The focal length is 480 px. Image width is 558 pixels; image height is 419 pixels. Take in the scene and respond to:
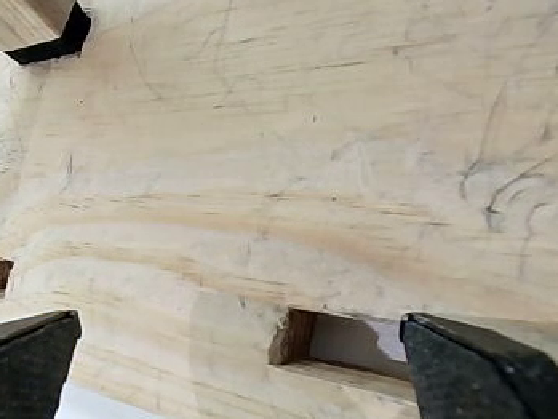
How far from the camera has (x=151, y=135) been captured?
0.512 feet

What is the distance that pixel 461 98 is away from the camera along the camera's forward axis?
11.7cm

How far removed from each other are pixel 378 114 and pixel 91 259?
9.4 centimetres

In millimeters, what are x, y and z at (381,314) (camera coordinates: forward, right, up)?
(106, 23, -23)

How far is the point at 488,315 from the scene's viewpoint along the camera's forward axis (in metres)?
0.10

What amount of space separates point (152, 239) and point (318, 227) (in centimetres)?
5.1

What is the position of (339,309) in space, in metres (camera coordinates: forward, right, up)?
(0.110, 0.014, -0.023)

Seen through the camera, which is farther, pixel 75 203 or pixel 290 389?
pixel 75 203

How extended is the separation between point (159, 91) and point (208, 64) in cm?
1.9

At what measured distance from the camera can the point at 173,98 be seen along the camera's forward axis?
0.515 ft

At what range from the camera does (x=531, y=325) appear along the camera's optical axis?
0.09m

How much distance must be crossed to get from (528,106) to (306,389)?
0.08m

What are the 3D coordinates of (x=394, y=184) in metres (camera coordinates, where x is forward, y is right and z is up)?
(0.116, 0.026, 0.005)

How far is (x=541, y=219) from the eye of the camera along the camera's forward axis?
0.332ft

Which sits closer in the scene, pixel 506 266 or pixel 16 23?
pixel 506 266

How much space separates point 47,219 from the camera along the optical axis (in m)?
0.17

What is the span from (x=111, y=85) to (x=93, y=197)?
1.63 inches

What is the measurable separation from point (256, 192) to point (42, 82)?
118mm

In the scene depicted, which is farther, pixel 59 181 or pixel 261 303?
pixel 59 181

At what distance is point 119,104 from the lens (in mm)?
170

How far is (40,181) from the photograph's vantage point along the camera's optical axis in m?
0.18
